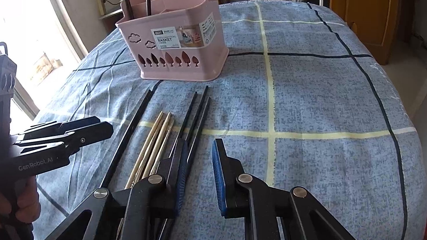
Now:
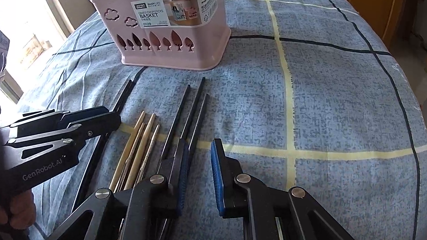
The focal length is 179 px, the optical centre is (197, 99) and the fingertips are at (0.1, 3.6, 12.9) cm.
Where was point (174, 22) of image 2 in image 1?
[184, 45]
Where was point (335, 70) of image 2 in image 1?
[312, 74]
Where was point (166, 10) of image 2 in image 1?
[177, 36]
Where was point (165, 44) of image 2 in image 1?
[177, 62]
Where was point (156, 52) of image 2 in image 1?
[170, 68]
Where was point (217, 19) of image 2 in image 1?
[217, 41]
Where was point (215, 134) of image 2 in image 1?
[215, 124]
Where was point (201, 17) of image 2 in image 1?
[203, 40]
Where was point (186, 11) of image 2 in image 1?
[192, 36]
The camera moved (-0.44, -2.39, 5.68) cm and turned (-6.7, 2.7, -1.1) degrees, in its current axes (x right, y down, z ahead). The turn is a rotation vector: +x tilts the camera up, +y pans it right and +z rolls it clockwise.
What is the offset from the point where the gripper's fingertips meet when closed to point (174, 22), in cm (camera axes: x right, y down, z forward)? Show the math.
Match in image 1: (184, 45)
Lens distortion: small
With the camera's turn undone = (184, 45) rotated by (6.7, -2.7, 1.1) degrees = (176, 21)
Disparity in x = 176 - 174 = 2 px, too small to triangulate
Depth ≈ 16.1 cm
Right of the camera ≈ -2.2 cm
Down from the camera ≈ -7.5 cm
From the fingertips = (right, down, depth) - fingertips = (-2.2, -7.5, 16.1) - (0.1, 3.6, 12.9) = (-2.3, -11.1, 3.2) cm
Between the fingers? no
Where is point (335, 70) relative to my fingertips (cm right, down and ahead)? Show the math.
Match in image 1: (312, 74)
Lens distortion: too large to triangulate
Depth ≈ 15.6 cm
Right of the camera ≈ 15.5 cm
Down from the camera ≈ -3.4 cm
From the fingertips = (right, down, depth) - fingertips = (15.5, -3.4, 15.6) - (0.1, 3.6, 12.9) = (15.4, -7.0, 2.7) cm
Between the fingers? no
